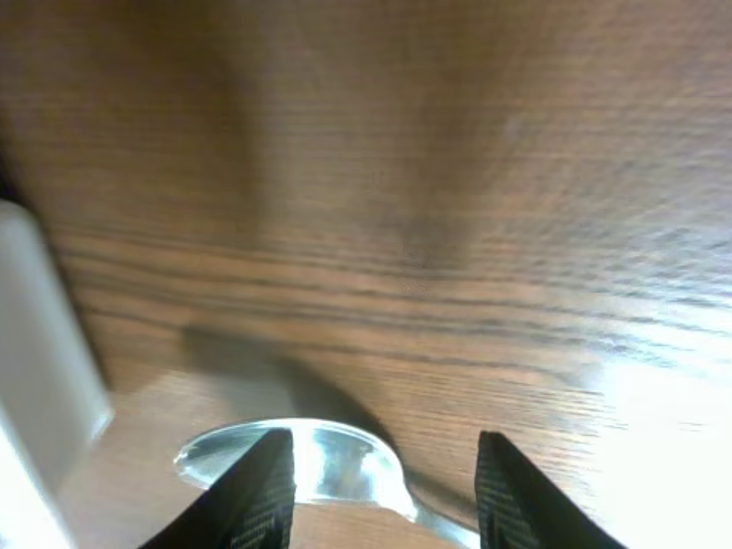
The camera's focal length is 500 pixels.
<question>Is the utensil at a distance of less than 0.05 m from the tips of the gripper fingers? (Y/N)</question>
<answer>N</answer>
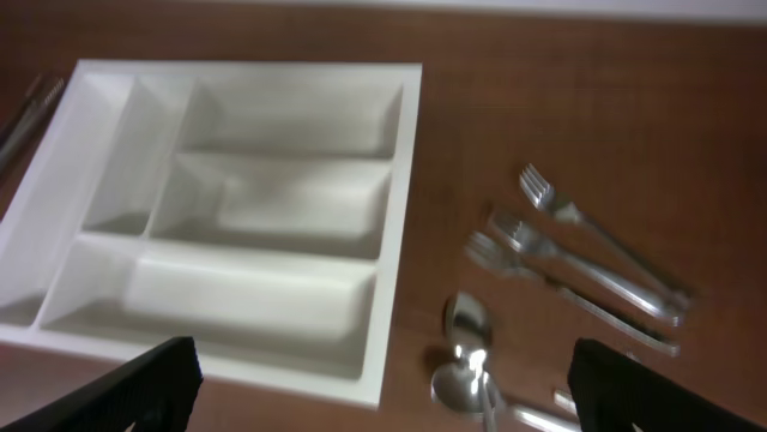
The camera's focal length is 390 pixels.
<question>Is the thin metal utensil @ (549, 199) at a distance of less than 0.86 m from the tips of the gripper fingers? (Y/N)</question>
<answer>Y</answer>
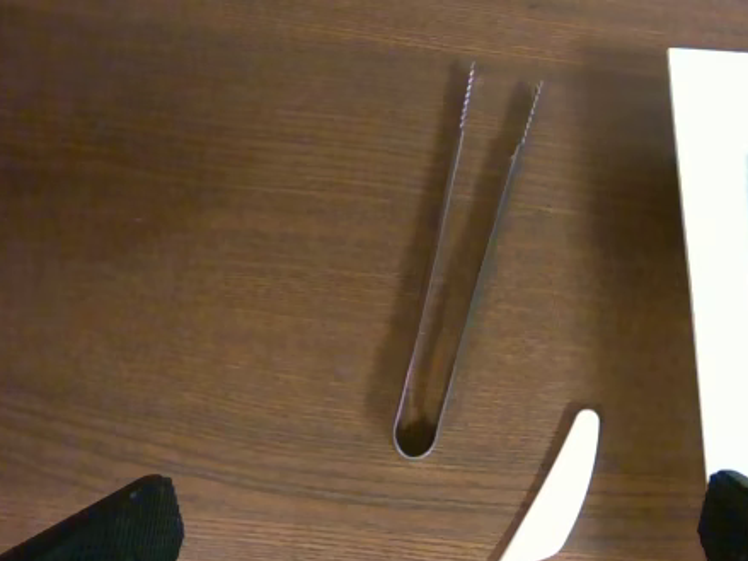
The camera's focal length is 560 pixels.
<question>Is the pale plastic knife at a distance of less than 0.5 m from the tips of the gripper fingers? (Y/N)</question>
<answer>Y</answer>
